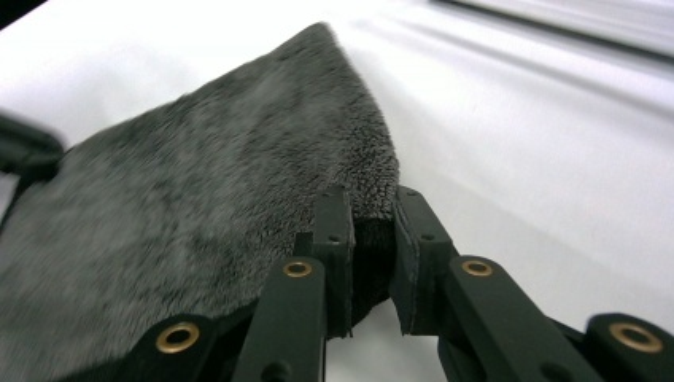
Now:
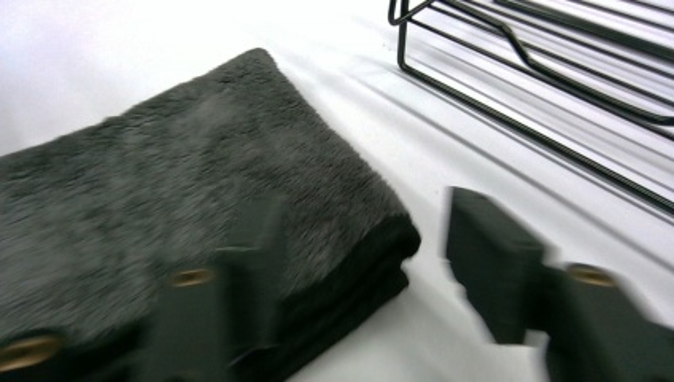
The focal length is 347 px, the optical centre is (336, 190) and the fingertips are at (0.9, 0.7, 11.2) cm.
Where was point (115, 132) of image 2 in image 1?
[187, 109]
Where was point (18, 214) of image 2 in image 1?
[112, 179]
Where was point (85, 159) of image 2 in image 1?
[162, 134]
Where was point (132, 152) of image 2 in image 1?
[198, 129]
